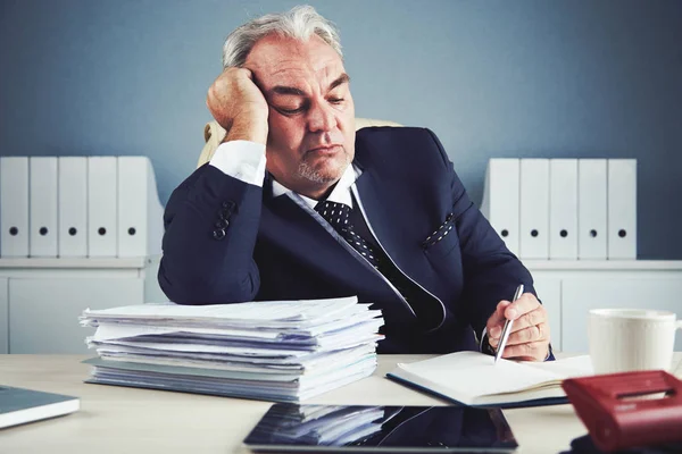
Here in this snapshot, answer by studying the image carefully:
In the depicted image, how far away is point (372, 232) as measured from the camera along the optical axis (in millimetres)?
1464

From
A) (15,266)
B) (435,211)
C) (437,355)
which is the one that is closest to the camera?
(437,355)

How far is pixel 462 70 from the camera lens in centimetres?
328

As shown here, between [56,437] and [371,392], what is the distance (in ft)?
1.19

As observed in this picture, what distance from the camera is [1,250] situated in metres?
2.86

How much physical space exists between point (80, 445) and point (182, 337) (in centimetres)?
24

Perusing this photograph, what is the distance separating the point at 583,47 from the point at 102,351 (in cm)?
285

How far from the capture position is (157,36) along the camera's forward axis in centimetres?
327

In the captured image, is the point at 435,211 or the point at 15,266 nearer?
the point at 435,211

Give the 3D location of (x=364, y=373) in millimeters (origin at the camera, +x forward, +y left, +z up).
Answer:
(974, -31, -198)

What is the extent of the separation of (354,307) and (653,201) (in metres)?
2.68

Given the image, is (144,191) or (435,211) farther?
(144,191)

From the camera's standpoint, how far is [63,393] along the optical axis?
35.3 inches

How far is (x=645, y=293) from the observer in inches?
108

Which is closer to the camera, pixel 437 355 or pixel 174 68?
pixel 437 355

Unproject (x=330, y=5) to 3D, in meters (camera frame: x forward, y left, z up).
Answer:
(3.29, 0.05, 1.01)

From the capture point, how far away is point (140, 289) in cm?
279

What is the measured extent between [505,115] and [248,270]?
226 cm

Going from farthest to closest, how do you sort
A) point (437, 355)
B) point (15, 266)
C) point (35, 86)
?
point (35, 86) → point (15, 266) → point (437, 355)

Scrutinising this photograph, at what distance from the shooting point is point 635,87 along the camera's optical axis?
3.24 metres

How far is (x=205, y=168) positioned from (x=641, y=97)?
2602 mm

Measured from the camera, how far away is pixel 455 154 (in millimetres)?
3281

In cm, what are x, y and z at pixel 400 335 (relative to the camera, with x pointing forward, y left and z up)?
(145, -12, -22)
